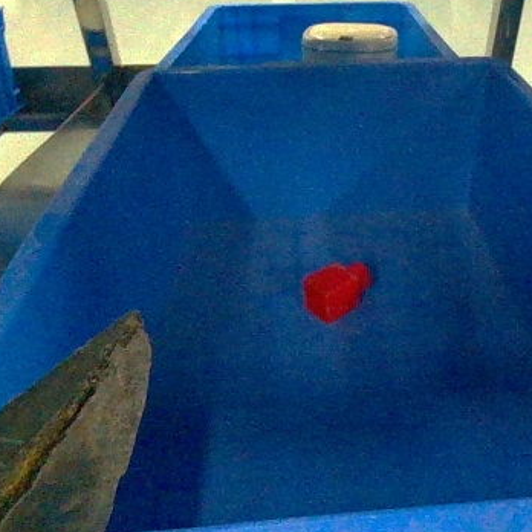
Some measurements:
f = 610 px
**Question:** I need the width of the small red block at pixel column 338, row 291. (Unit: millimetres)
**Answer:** about 44 mm

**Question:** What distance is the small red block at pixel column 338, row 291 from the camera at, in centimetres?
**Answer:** about 51.9 cm

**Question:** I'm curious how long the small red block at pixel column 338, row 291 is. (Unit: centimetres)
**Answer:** about 6.7 cm

